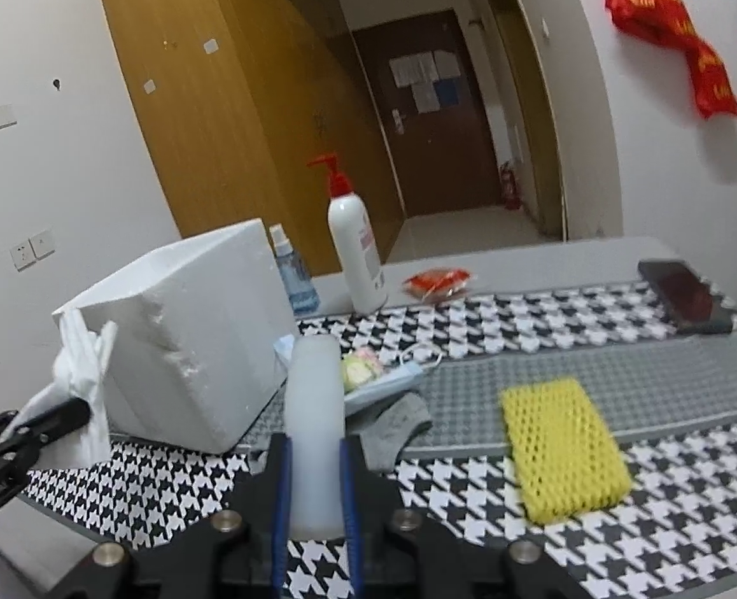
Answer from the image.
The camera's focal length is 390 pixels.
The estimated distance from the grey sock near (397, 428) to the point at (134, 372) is 224 millimetres.
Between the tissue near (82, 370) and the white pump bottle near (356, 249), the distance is 328 millimetres.
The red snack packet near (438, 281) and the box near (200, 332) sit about 291 millimetres from each other.
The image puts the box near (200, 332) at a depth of 288 millimetres.
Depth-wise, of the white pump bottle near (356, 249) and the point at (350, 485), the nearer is the point at (350, 485).
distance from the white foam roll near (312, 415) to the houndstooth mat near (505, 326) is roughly 314 millimetres
